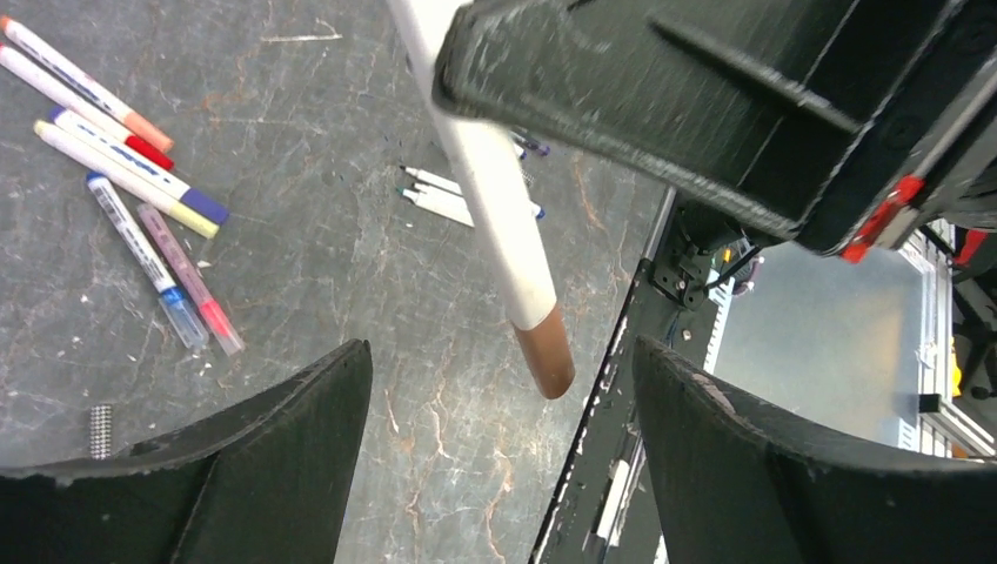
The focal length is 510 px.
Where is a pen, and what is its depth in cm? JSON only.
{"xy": [181, 314], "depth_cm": 33.9}
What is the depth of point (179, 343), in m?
0.34
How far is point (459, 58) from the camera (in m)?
0.08
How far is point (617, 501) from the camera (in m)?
0.46
